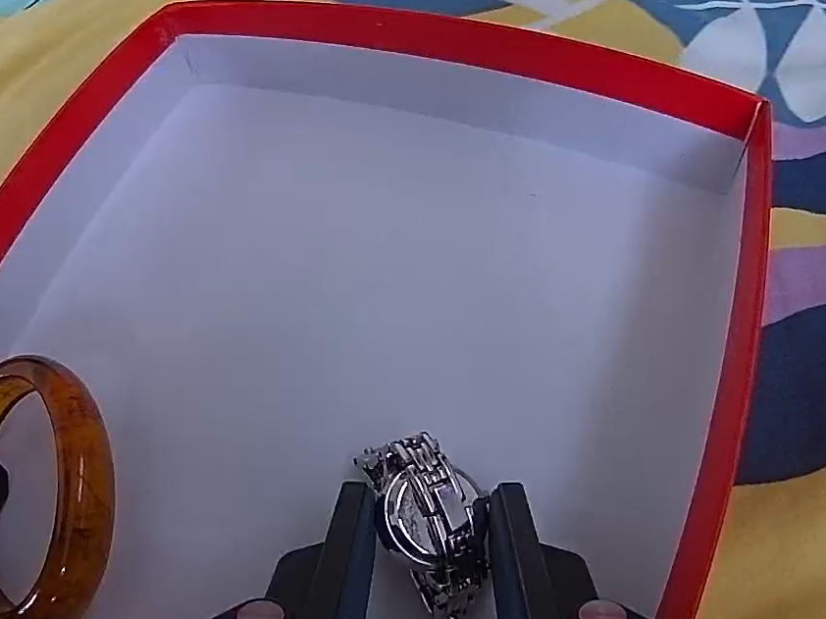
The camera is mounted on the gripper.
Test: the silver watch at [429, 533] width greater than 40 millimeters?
No.
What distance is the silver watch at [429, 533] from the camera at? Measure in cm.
11.5 centimeters.
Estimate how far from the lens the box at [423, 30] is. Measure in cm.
16.7 centimeters.
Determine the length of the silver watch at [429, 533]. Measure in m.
0.036 meters.
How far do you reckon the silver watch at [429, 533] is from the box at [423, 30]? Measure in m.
0.142 meters.
